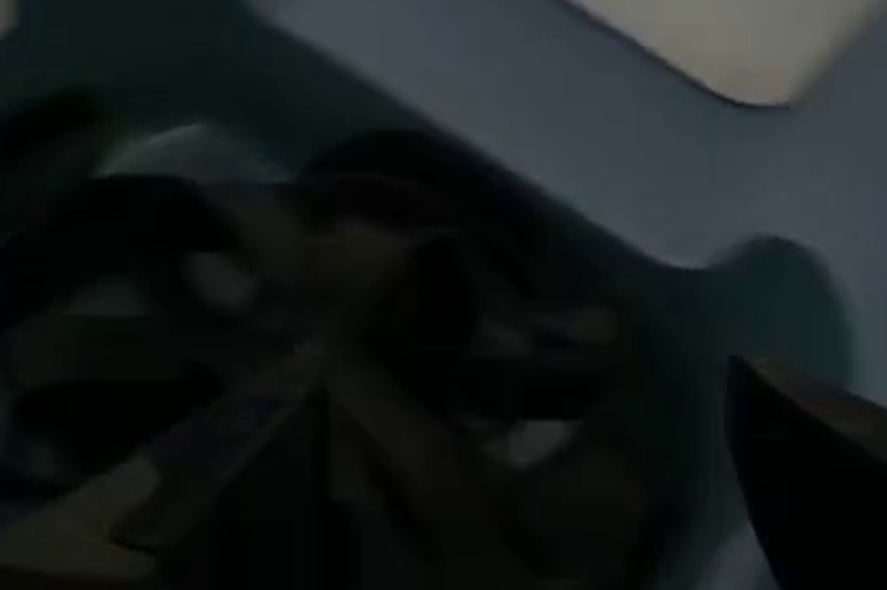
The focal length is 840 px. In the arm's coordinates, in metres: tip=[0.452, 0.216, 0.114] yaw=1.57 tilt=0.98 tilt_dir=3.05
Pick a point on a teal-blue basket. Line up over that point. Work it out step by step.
Teal-blue basket: pixel (24, 217)
Where the gripper would land: (473, 541)
Offset right in the picture ≈ -0.109 m
Offset up in the picture ≈ 0.076 m
Picture right, in the arm's axes = (cos(yaw), sin(yaw)) = (cos(1.57), sin(1.57)) = (0.001, 1.000)
Picture up, in the arm's axes = (-sin(yaw), cos(yaw)) = (-1.000, 0.001)
Move = offset right × picture right + offset up × picture up = -0.109 × (0.001, 1.000) + 0.076 × (-1.000, 0.001) = (-0.076, -0.109) m
Goal = tip + move = (0.452, 0.216) + (-0.076, -0.109) = (0.376, 0.107) m
Length of the move = √((-0.076)² + (-0.109)²) = 0.133 m
Lined up before moving (within 0.02 m)? 0.133 ≥ 0.02, so no
